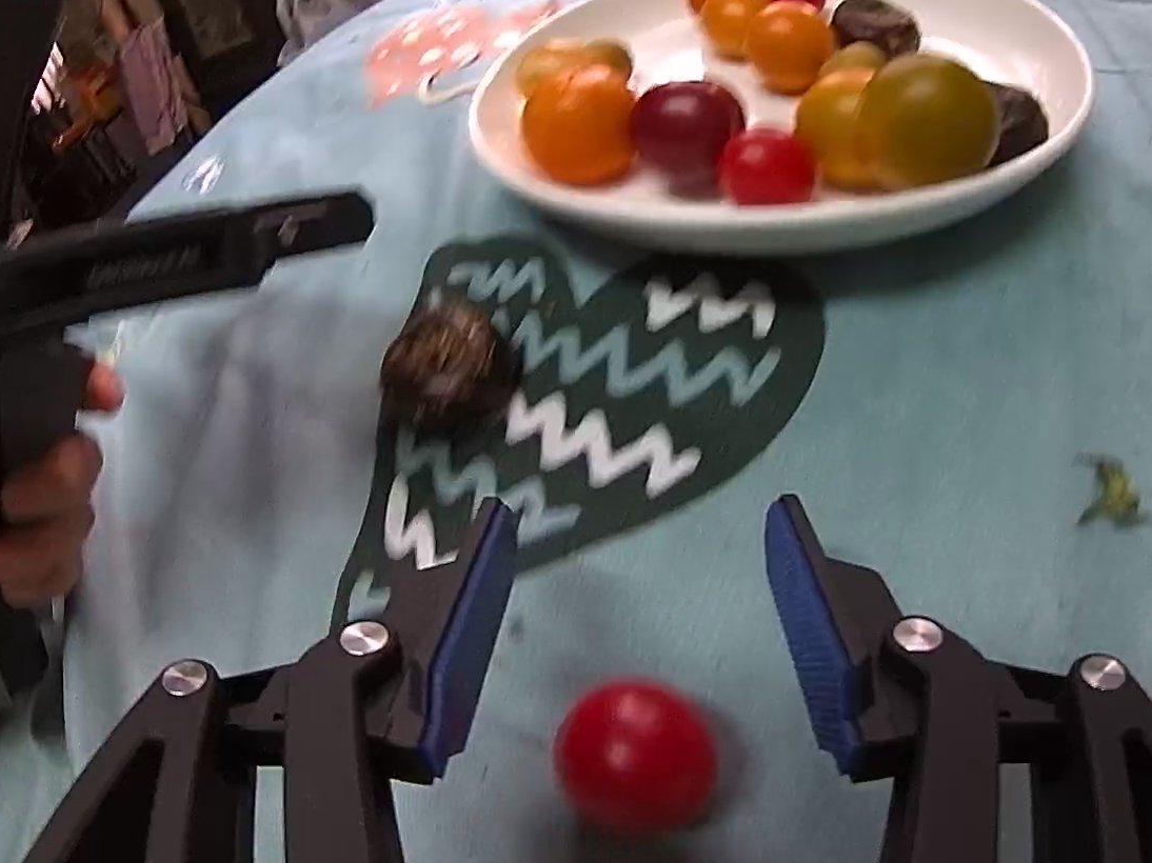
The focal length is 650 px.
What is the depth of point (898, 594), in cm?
12.2
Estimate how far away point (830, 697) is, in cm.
7.5
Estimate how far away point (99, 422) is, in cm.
22.4
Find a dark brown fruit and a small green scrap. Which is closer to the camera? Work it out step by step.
Dark brown fruit: at (449, 353), depth ~ 17.8 cm
Small green scrap: at (1112, 495), depth ~ 11.9 cm
Depths: 11.9 < 17.8
Answer: small green scrap
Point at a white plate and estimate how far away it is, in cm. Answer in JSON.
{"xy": [1063, 125], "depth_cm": 16.6}
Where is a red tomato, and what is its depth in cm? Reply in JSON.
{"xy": [635, 758], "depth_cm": 9.3}
